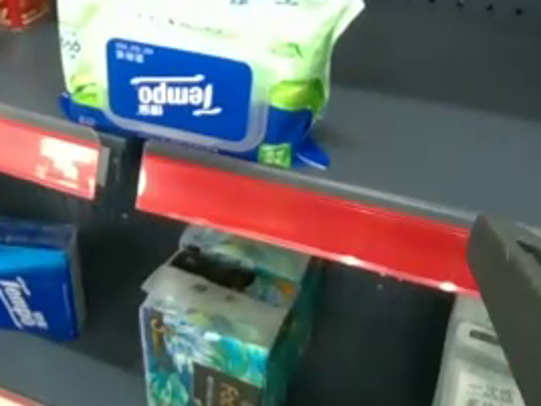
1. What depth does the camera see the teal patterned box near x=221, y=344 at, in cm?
Roughly 58.4 cm from the viewpoint.
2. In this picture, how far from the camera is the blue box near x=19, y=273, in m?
That's 0.691 m.
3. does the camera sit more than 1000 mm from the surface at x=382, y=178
no
